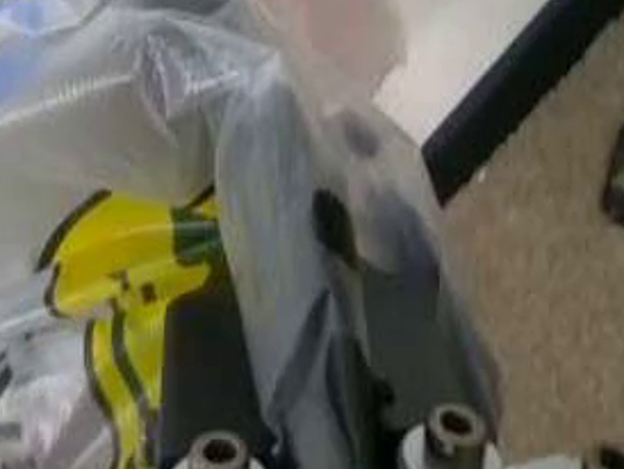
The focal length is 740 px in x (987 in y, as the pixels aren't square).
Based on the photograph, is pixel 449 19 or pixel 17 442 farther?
pixel 449 19

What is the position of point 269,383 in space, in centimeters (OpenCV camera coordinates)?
(-0.6, 1.5, 9.8)

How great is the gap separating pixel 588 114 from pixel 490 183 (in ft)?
0.236

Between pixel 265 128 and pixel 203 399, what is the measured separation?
3.2 centimetres

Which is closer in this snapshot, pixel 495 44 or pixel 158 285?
pixel 158 285

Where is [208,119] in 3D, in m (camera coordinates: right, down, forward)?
(-0.017, -0.014, 0.117)

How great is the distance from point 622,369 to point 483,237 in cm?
11.8

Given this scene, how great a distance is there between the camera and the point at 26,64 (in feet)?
0.375

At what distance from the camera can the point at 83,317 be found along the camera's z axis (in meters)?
0.131

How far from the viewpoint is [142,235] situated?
0.127m

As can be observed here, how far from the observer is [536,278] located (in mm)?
525

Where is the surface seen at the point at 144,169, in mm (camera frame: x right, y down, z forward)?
(-29, -8, 123)

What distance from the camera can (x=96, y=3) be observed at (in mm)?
117

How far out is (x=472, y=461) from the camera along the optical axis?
9.0 cm

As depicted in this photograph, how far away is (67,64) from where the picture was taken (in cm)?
11.5

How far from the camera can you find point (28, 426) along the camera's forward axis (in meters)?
0.135

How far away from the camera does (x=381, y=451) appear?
0.096m

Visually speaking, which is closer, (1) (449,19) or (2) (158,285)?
(2) (158,285)

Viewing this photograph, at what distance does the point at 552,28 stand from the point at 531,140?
2.38 inches

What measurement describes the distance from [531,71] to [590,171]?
6.4 cm
